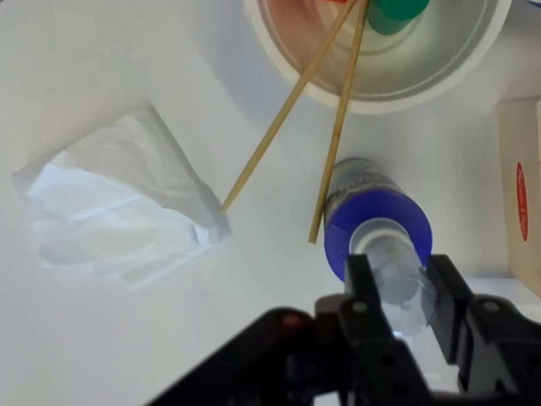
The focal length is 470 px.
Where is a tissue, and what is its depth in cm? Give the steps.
Pixel: (126, 217)
Edge pixels: (39, 247), (193, 170)
Apparent span = √((193 - 39)² + (247 - 170)²) = 172 px
Real span ≈ 13.1 cm
Depth = focal length × real span / apparent span = 470 × 13.1 / 172 = 35.8 cm
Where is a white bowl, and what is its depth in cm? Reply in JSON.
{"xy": [413, 62], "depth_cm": 32.0}
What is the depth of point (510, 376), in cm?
9.3
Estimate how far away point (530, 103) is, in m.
0.29
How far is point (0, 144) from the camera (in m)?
0.35
